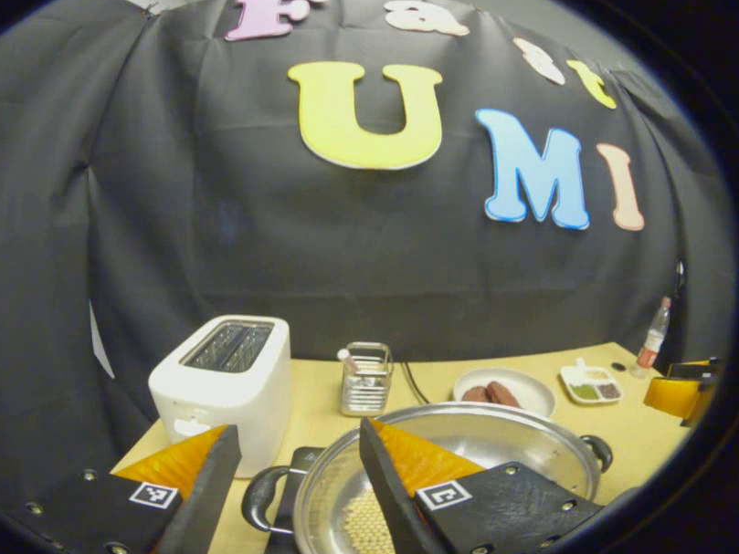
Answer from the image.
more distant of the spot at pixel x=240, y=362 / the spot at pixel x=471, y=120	The spot at pixel x=471, y=120.
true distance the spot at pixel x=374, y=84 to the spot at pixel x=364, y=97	5.3 cm.
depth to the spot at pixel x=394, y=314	63.3 cm.
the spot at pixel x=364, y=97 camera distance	53.5 cm.
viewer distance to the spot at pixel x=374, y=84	53.3 cm.
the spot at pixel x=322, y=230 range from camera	57.5 cm.
